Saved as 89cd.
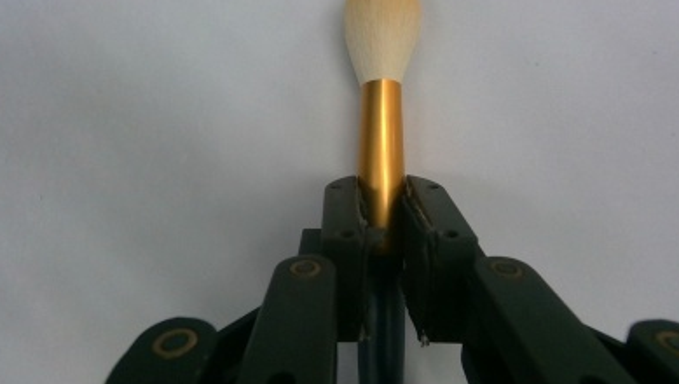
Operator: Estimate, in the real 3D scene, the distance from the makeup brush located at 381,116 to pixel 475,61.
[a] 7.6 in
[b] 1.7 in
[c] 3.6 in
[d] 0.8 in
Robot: [b]
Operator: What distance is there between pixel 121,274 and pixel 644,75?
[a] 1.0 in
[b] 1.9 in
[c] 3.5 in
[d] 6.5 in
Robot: [d]
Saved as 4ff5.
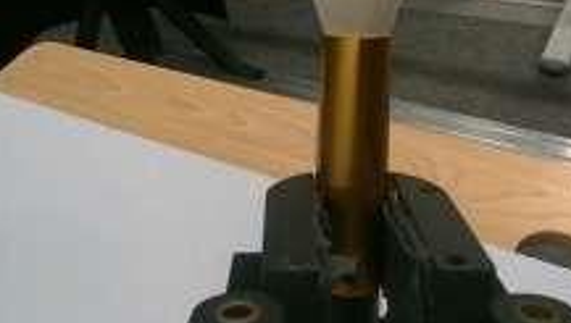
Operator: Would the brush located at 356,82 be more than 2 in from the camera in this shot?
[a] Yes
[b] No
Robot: [a]
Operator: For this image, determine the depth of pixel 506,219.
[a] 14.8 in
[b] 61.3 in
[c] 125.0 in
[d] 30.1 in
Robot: [a]
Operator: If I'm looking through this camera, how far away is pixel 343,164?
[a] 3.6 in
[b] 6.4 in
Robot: [a]
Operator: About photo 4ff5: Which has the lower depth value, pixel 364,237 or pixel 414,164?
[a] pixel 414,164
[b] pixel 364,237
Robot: [b]
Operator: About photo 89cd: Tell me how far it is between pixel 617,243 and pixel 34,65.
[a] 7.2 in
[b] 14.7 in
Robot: [a]
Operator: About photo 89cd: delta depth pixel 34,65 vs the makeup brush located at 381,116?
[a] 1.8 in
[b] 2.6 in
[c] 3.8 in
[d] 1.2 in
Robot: [d]
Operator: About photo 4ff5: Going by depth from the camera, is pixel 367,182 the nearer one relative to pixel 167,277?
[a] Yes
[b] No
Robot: [a]
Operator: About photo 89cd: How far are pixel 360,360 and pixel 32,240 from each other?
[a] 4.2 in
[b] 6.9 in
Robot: [a]
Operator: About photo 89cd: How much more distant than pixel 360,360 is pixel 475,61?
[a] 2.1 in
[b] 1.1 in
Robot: [b]
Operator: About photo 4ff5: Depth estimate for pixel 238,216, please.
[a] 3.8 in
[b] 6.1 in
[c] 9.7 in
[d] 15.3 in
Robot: [d]
